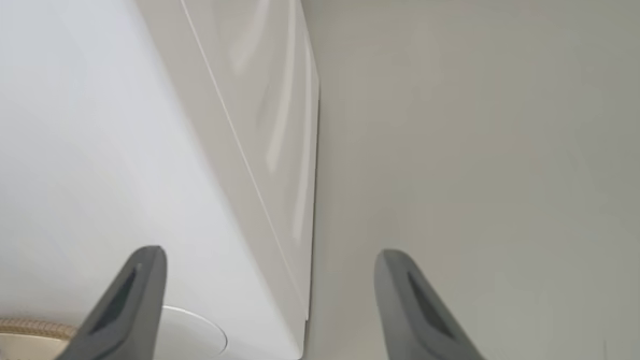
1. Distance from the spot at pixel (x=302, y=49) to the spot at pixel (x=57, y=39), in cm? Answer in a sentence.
Going straight from the spot at pixel (x=57, y=39) to the spot at pixel (x=302, y=49) covers 41.0 centimeters.
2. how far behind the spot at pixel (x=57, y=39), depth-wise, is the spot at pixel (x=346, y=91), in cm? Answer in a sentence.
Along the viewing axis, the spot at pixel (x=346, y=91) lies beyond the spot at pixel (x=57, y=39) by 49.4 centimeters.
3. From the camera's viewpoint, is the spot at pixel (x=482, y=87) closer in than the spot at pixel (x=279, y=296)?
No
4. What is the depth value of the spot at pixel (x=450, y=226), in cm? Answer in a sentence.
Relative to the camera, the spot at pixel (x=450, y=226) sits at a depth of 53.7 centimeters.
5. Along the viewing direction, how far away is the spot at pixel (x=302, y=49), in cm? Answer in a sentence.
From where the picture was taken, the spot at pixel (x=302, y=49) is about 61.7 centimeters away.
